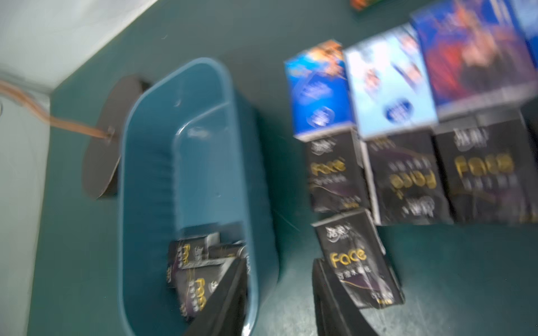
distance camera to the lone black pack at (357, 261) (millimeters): 147
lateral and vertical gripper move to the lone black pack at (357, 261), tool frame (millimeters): 67 right; 41 down
